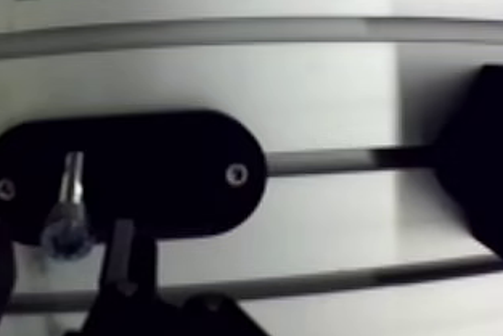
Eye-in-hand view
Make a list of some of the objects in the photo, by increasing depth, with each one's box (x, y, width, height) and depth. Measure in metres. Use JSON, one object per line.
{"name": "metal bolt", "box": [40, 151, 53, 109], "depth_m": 0.173}
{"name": "metal bolt", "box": [225, 162, 24, 24], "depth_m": 0.218}

